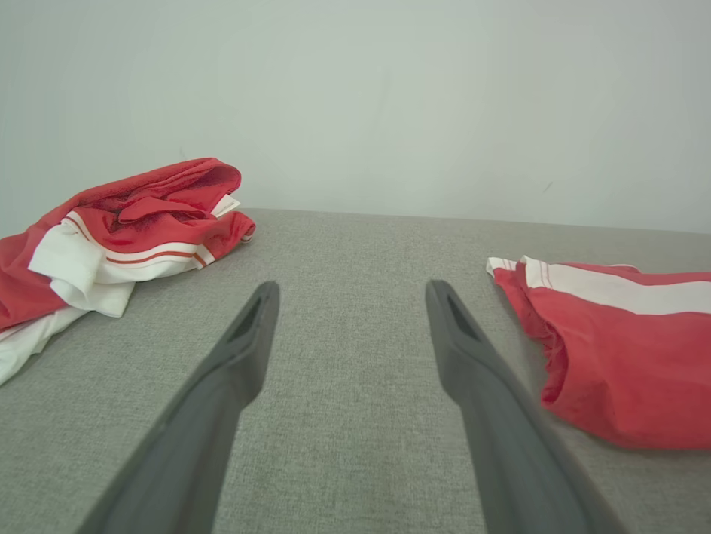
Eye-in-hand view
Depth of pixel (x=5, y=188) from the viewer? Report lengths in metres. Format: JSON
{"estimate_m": 0.636}
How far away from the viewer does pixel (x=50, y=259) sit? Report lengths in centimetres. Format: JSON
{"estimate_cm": 24.6}
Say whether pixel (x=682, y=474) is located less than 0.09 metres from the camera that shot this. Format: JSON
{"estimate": false}
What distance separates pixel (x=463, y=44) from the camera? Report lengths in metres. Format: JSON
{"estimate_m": 0.504}
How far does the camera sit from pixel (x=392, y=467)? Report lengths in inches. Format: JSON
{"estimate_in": 6.9}
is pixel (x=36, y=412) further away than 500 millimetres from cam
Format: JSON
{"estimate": false}
